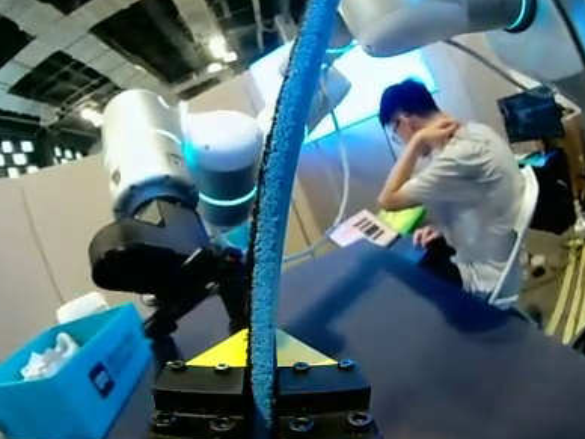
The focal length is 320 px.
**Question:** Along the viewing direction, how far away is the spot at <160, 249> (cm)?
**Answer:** 23.0 cm.

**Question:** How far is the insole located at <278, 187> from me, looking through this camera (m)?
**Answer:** 0.076 m.

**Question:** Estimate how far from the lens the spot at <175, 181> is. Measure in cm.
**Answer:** 29.7 cm.

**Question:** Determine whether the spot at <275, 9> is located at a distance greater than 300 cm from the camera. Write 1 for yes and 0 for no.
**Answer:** 1

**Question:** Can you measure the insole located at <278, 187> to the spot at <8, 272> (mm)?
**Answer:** 2544 mm.

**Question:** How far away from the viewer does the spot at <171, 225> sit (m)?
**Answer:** 0.262 m.

